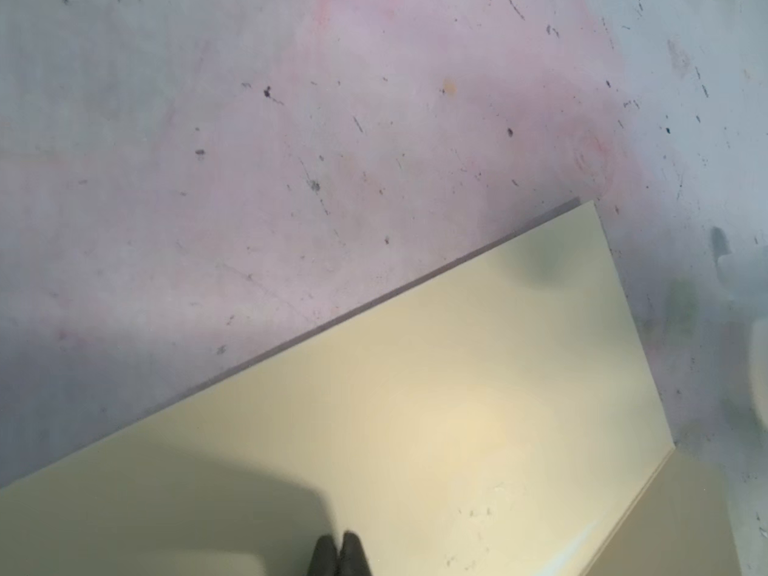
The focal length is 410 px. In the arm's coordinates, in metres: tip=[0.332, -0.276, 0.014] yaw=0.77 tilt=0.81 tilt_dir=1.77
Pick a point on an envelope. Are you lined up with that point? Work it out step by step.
Envelope: at (398, 423)
Where the gripper would land if it went straight down: (318, 545)
Error right in the image ≈ 0.024 m
Error up in the image ≈ 0.026 m
Image right, in the arm's axes = (cos(yaw), sin(yaw)) = (cos(0.77), sin(0.77)) = (0.718, 0.696)
Image up, in the arm's axes = (-sin(yaw), cos(yaw)) = (-0.696, 0.718)
Move = error right × image right + error up × image up = 0.024 × (0.718, 0.696) + 0.026 × (-0.696, 0.718) = (-0.001, 0.035) m
Goal = tip + move = (0.332, -0.276) + (-0.001, 0.035) = (0.331, -0.241) m
Distance to move = √((-0.001)² + 0.035²) = 0.035 m
Lined up (within 0.02 m)? 0.035 ≥ 0.02, so no
